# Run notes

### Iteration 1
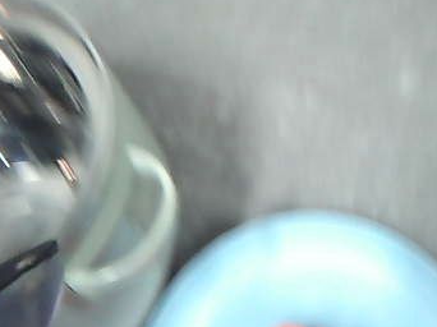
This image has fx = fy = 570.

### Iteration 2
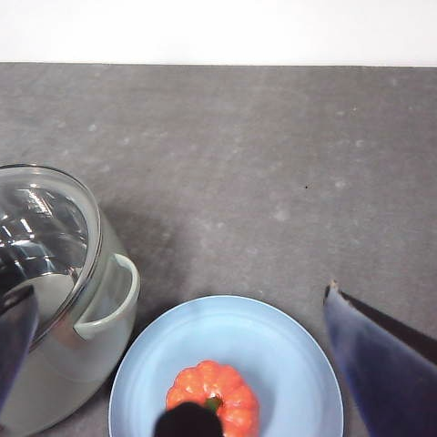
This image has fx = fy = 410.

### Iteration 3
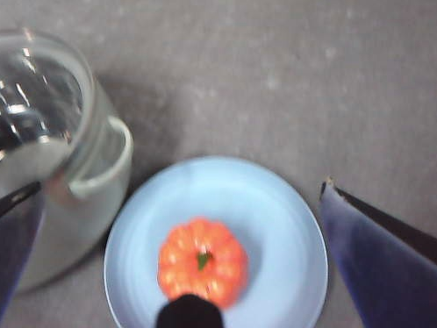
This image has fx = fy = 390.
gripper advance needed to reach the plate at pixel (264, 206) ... 222 mm.
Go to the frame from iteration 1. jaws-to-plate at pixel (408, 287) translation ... Right: 87 mm / down: 134 mm / forward: 178 mm.
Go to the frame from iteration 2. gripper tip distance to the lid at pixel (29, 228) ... 360 mm.
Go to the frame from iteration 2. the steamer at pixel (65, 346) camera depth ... 318 mm.
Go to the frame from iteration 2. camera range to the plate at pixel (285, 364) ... 384 mm.
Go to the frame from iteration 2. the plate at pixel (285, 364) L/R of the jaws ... Right.
